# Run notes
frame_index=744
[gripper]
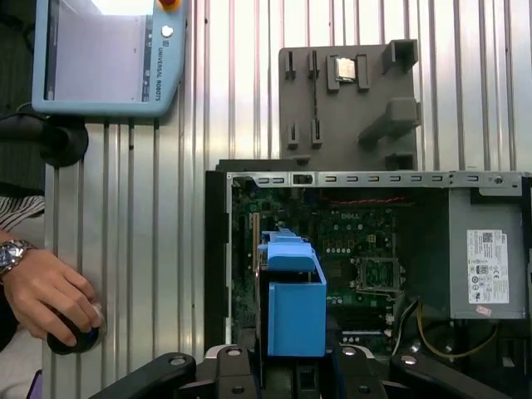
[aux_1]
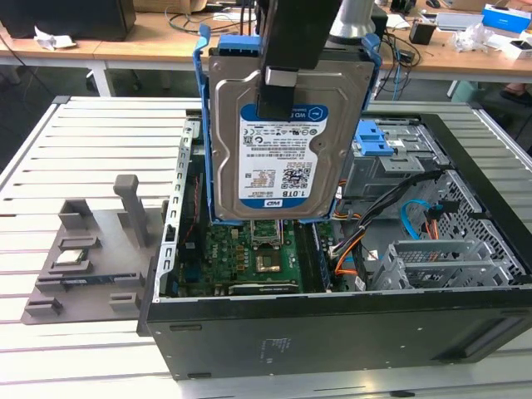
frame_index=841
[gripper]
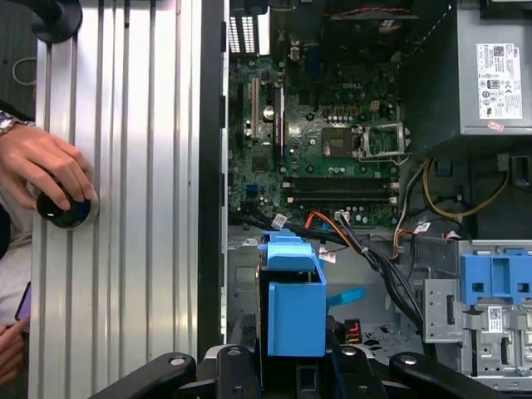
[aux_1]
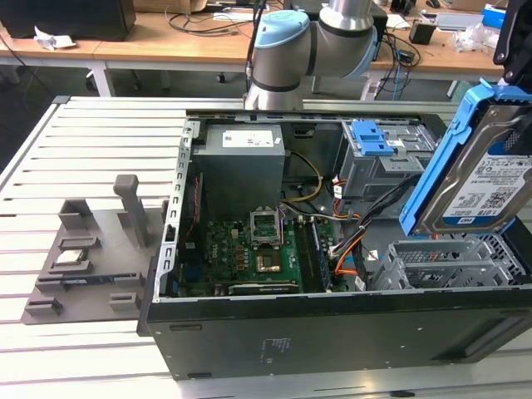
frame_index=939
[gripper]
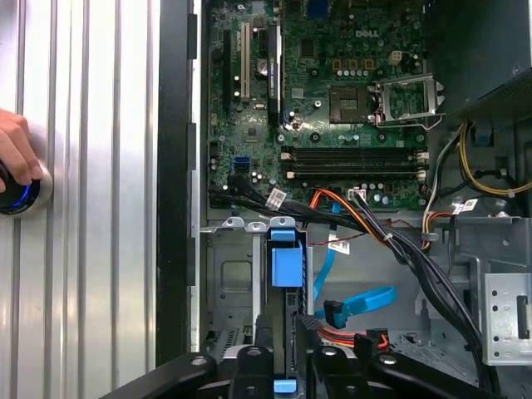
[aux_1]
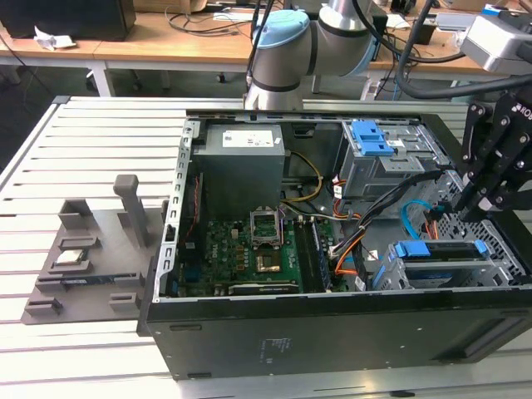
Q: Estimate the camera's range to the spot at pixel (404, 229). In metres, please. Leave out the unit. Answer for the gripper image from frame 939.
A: 0.371
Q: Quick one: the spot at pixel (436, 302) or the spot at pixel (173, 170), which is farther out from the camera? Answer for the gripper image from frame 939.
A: spot at pixel (436, 302)
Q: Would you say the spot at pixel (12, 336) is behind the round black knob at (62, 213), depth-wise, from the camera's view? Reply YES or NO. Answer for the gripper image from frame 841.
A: YES
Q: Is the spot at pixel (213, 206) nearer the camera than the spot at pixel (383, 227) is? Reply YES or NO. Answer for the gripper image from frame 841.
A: YES
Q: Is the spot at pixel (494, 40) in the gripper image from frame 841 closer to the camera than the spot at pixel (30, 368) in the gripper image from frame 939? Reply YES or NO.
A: YES
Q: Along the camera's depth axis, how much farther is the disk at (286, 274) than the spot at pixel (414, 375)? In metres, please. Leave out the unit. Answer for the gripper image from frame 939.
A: 0.125
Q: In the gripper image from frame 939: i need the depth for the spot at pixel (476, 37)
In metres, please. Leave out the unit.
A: 0.290
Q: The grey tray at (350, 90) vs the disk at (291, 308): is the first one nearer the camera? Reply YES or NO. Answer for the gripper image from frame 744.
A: NO
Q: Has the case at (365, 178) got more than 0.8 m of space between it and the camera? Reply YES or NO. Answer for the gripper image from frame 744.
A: NO
